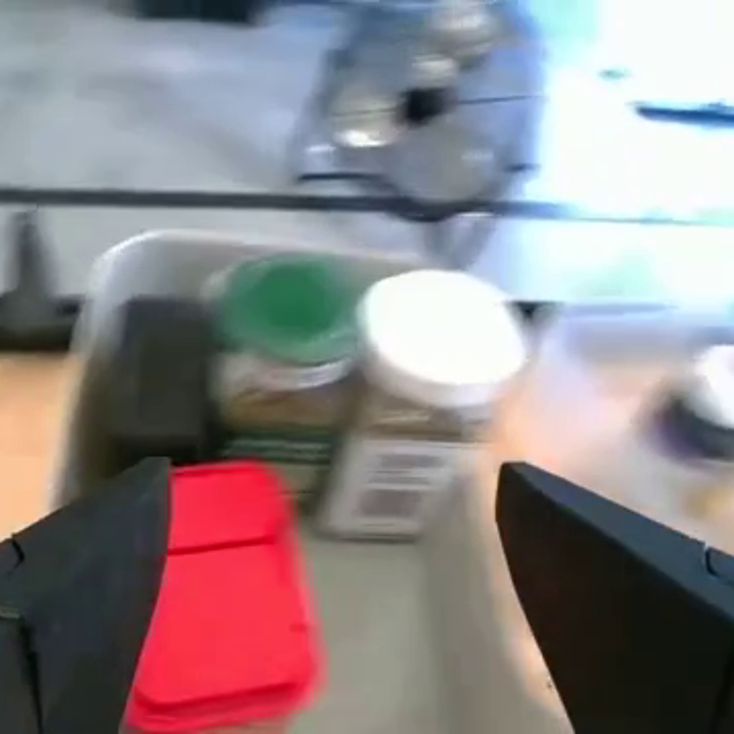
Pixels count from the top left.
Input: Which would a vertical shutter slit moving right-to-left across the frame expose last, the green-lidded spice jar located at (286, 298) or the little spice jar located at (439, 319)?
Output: the green-lidded spice jar
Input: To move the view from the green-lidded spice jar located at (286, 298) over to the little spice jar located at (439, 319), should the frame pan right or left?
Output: right
